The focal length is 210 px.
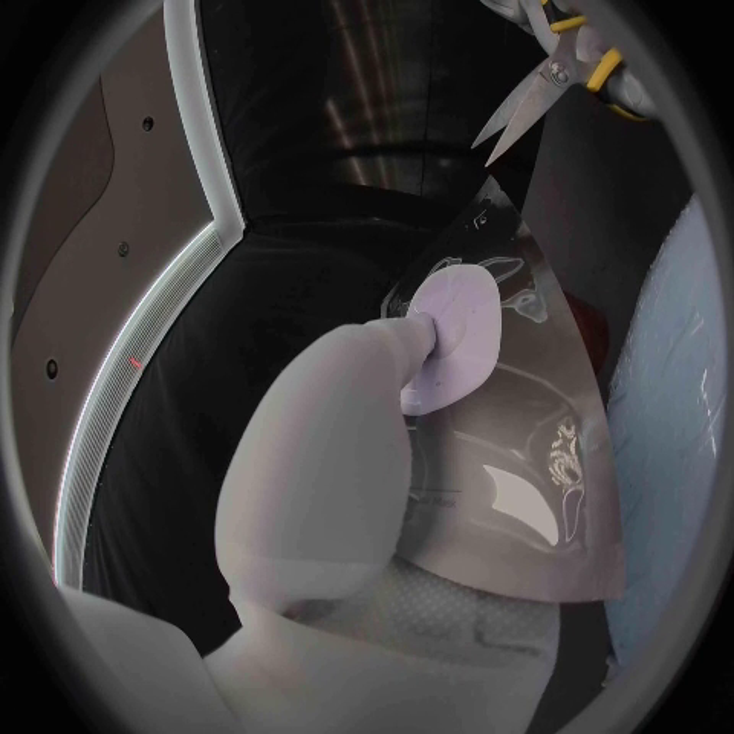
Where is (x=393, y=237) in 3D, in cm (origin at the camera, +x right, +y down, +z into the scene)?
(12.8, -55.7, 101.7)

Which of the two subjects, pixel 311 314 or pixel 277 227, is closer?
pixel 311 314

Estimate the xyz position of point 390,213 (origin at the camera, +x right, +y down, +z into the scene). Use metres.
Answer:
(0.112, -0.663, 0.989)

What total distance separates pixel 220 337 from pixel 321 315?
513 mm

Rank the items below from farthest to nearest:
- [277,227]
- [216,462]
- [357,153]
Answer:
[277,227] → [357,153] → [216,462]

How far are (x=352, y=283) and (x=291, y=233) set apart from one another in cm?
60.6

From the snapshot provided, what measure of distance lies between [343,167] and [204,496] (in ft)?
4.240

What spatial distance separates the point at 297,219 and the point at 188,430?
44.40 inches

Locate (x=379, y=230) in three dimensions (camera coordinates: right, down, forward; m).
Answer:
(0.056, -0.607, 1.041)

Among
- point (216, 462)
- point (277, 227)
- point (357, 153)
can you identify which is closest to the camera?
point (216, 462)

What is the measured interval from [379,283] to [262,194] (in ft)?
3.180

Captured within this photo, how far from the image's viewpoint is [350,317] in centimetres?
82.0

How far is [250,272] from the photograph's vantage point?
104.1 cm

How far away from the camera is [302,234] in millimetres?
1125

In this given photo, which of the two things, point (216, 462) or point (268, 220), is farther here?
point (268, 220)

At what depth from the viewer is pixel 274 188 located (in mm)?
1022

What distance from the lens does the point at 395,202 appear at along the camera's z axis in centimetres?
93.9

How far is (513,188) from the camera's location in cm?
66.2

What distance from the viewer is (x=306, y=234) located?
111.7cm

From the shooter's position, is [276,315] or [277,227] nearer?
[276,315]

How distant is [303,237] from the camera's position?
111.6 centimetres

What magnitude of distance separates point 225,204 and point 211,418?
45.93 inches

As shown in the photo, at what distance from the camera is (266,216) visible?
1.180 metres
